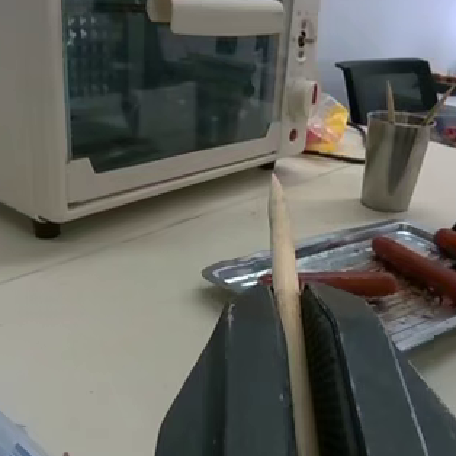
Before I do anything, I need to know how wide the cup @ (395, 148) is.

5.2 cm

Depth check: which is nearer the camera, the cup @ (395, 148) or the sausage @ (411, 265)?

The sausage

